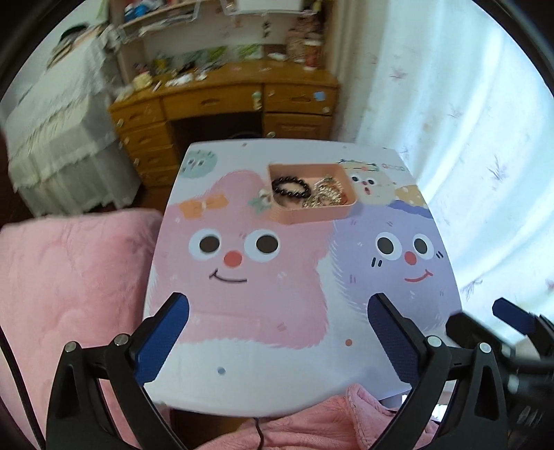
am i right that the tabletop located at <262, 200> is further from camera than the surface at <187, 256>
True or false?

true

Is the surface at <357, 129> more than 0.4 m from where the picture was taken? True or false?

true

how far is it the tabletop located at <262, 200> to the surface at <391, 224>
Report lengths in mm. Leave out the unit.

300

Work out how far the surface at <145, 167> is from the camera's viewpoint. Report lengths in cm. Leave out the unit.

111.0

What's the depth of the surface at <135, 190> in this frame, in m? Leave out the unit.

1.244

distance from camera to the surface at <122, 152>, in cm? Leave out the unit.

101.6

